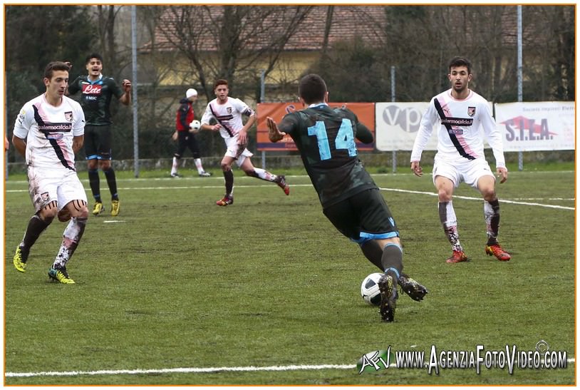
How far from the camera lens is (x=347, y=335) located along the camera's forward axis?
6867mm

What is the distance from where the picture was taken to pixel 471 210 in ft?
52.6

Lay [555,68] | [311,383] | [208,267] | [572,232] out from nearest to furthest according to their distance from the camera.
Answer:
[311,383]
[208,267]
[572,232]
[555,68]

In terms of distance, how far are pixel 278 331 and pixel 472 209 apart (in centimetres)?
972

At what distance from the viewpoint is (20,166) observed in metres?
28.1

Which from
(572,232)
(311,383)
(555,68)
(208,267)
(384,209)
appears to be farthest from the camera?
(555,68)

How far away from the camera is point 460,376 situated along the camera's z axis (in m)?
5.72

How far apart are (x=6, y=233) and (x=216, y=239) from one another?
3.01 metres

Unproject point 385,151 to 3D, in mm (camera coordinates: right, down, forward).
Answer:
(2363, -1072, 26891)

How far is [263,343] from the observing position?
6633mm

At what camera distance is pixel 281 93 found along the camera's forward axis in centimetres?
3009

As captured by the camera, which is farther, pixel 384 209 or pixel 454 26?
pixel 454 26

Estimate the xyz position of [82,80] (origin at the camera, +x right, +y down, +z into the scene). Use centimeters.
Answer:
(-303, -167, 1592)

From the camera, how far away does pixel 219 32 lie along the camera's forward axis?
103ft

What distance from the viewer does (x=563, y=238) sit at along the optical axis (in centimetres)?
1222

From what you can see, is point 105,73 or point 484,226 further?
point 105,73

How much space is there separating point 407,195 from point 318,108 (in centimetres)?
1179

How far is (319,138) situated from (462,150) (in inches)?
142

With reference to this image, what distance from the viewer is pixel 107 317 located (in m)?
7.61

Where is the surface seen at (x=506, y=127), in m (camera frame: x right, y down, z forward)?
(5.28, -1.63, 26.61)

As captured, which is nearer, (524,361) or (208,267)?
(524,361)

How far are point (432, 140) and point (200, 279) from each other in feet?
57.5

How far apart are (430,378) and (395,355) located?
541mm
